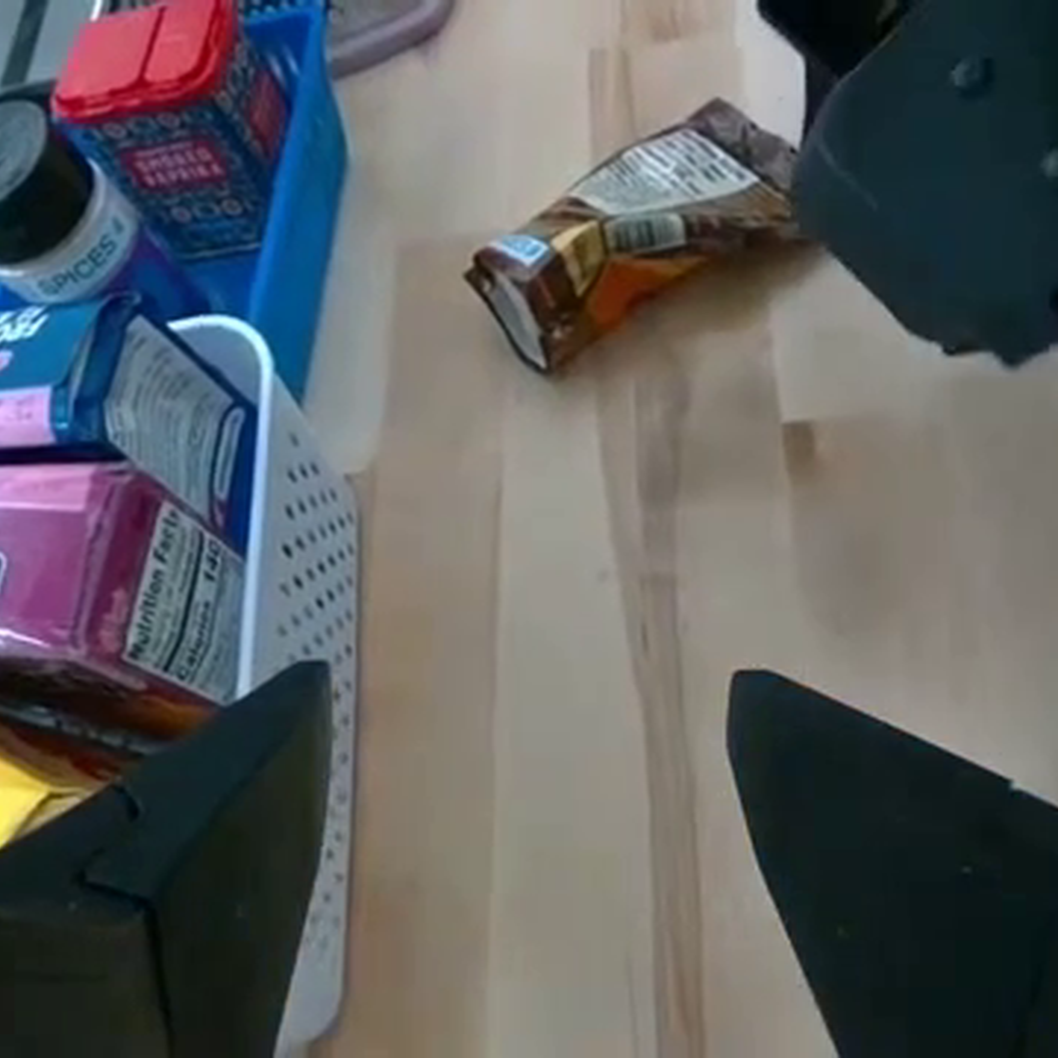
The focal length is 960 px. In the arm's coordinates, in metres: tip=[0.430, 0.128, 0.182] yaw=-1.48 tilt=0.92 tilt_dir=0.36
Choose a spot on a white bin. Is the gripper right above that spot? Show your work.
White bin: pixel (295, 630)
Going straight down, the gripper lands at: (701, 912)
Gap right in the picture ≈ -0.087 m
Gap up in the picture ≈ 0.063 m
Picture right, in the arm's axes = (cos(yaw), sin(yaw)) = (cos(-1.48), sin(-1.48)) = (0.091, -0.996)
Picture up, in the arm's axes = (-sin(yaw), cos(yaw)) = (0.996, 0.091)
Move = gap right · picture right + gap up · picture up = -0.087 · (0.091, -0.996) + 0.063 · (0.996, 0.091) = (0.055, 0.092) m
Target = tip + move = (0.430, 0.128) + (0.055, 0.092) = (0.485, 0.220) m
Length of the move = √(0.055² + 0.092²) = 0.107 m
Lined up (within 0.02 m)? 0.107 ≥ 0.02, so no
